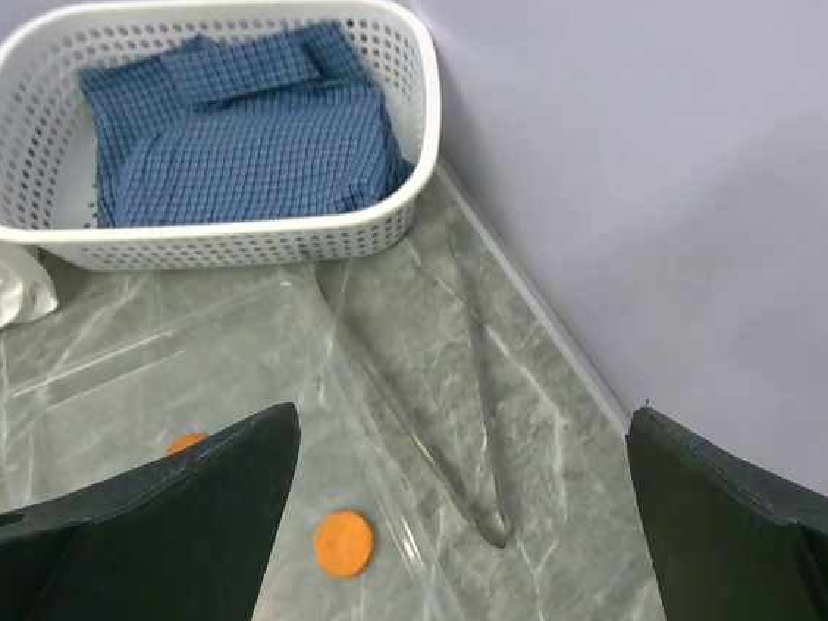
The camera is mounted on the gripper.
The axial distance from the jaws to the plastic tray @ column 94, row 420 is 15.1 cm.
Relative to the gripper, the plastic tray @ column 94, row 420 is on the left.
